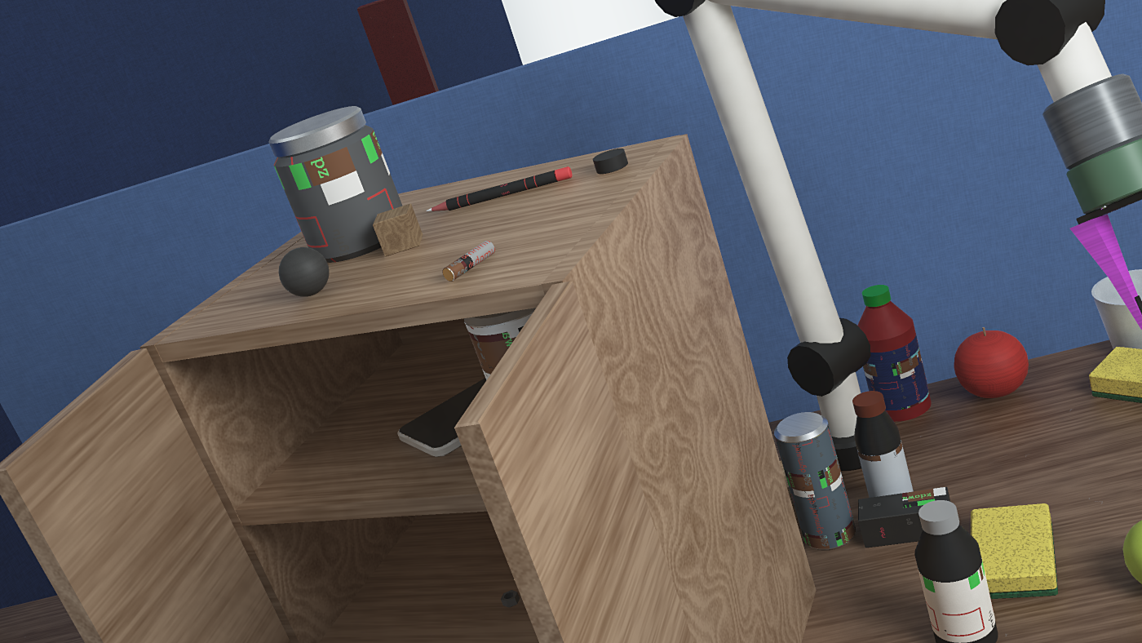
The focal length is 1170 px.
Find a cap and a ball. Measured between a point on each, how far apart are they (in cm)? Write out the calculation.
Cap: at (610, 161), depth ≈ 91.6 cm
Ball: at (303, 272), depth ≈ 84.3 cm
Offset across the image ≈ 24.1 cm
Depth offset = 91.6 - 84.3 = 7.3 cm
Distance = sqrt(offset across the image^2 + depth offset^2) = sqrt(24.1^2 + 7.3^2) = 25.2 cm
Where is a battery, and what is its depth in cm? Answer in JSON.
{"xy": [468, 260], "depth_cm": 79.6}
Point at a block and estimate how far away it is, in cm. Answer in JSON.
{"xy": [397, 230], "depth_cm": 89.2}
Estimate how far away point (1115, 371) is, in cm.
125.0
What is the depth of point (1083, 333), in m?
1.71
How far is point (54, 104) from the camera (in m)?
3.77
